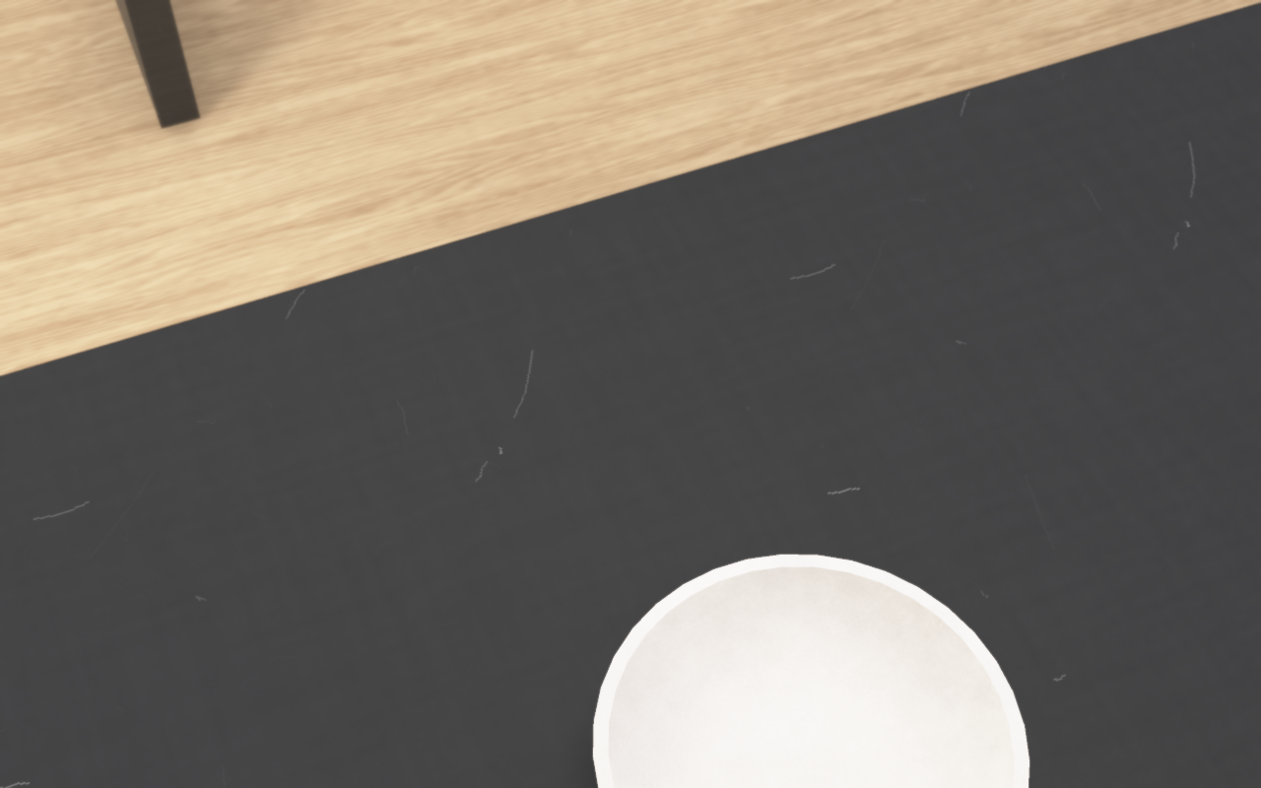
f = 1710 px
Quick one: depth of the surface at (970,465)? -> About 40.6 centimeters.
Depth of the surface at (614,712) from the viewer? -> About 34.4 centimeters.
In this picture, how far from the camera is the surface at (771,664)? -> About 36.8 centimeters.
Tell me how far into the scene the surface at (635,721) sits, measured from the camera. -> About 35.1 centimeters.
